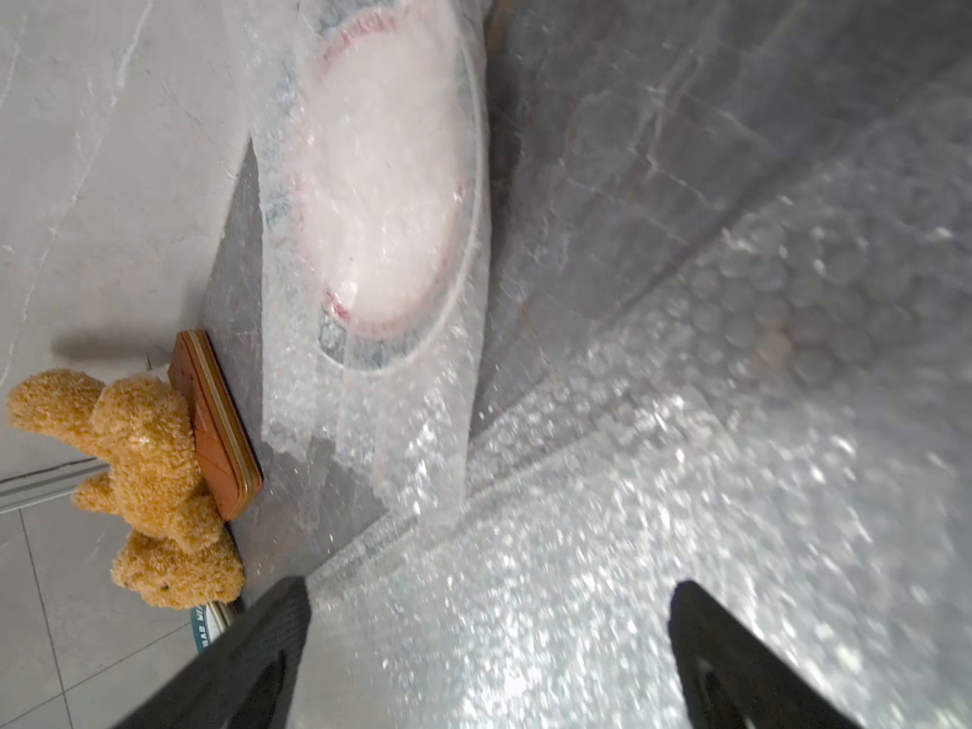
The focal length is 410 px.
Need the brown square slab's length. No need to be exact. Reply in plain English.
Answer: I'd put the brown square slab at 20 cm.
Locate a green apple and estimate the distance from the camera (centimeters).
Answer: I don't see any green apple in this image.
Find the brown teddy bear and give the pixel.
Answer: <139, 480>
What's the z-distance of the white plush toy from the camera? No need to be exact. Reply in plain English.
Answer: This photo doesn't show any white plush toy.
